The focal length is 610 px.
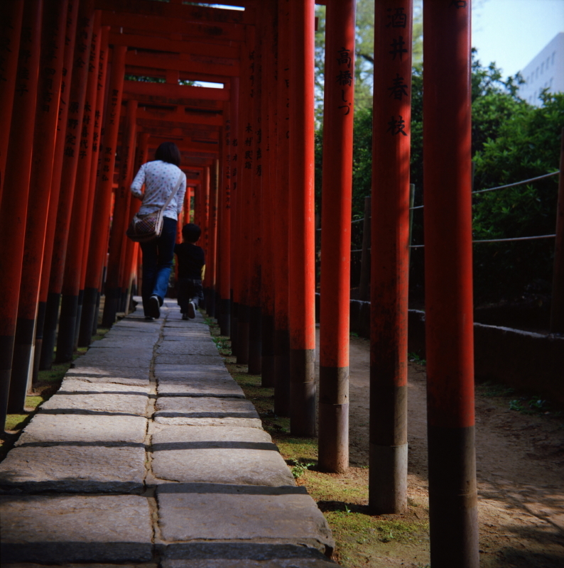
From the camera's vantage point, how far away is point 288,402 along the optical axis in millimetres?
3498

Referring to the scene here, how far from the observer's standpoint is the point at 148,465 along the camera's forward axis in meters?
2.28

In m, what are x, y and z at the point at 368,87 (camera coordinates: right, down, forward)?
(2.94, -6.69, 20.83)

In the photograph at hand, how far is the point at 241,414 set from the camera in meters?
3.12

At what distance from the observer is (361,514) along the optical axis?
7.08ft

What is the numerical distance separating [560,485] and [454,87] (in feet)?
6.76

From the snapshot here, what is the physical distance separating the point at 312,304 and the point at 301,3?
1543mm

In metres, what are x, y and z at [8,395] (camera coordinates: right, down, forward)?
(-1.36, 0.55, 3.04)

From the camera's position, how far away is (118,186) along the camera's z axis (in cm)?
735

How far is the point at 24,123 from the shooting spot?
2730 mm

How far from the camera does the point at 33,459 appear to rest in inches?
86.7

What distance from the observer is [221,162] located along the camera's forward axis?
29.1 ft

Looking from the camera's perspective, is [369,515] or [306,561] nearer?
[306,561]

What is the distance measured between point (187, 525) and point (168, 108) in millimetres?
8773

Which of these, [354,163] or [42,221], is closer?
[42,221]

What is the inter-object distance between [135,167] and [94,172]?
5.14 meters

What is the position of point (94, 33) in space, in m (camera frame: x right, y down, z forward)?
(-1.68, -2.24, 5.48)

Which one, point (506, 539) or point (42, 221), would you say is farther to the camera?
point (42, 221)

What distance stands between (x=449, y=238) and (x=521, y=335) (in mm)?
3034

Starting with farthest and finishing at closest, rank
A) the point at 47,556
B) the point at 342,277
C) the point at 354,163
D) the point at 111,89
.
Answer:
the point at 354,163 → the point at 111,89 → the point at 342,277 → the point at 47,556

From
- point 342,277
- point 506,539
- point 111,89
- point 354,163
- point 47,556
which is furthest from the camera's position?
point 354,163

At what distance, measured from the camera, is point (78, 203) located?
4777mm

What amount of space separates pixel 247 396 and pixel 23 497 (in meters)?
2.17
